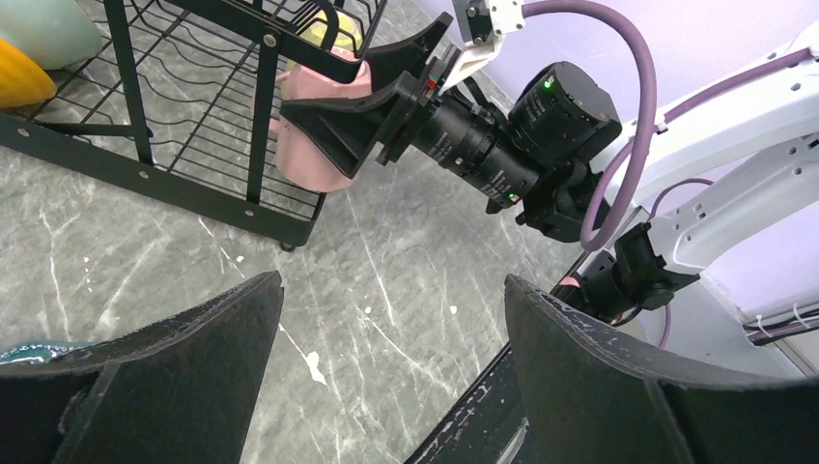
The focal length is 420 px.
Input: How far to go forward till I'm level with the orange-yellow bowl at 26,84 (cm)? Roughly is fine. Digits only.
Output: 24
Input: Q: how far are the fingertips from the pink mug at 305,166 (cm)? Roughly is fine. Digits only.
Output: 26
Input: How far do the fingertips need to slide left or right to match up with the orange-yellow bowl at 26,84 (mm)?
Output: left 324
